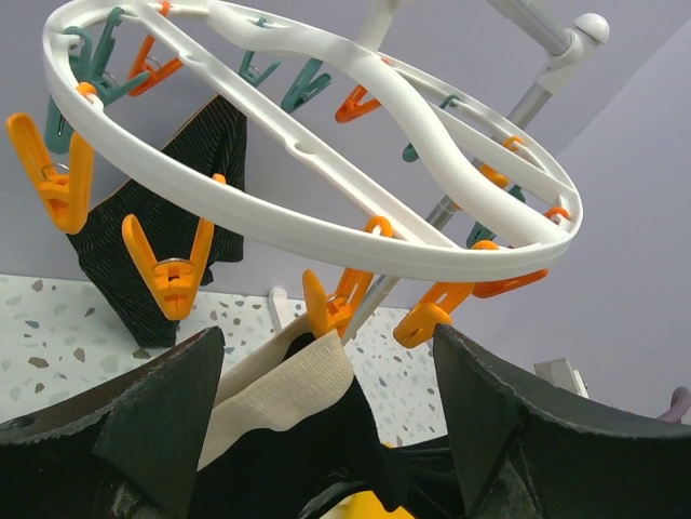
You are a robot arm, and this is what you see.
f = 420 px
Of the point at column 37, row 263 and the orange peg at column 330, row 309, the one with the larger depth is the point at column 37, row 263.
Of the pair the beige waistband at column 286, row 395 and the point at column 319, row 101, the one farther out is the point at column 319, row 101.
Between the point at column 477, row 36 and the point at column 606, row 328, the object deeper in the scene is the point at column 606, row 328.
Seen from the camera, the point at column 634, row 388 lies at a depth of 64.9 centimetres.
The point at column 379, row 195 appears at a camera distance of 18.2 centimetres.
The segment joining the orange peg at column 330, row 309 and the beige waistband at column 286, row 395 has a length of 5.3 centimetres.
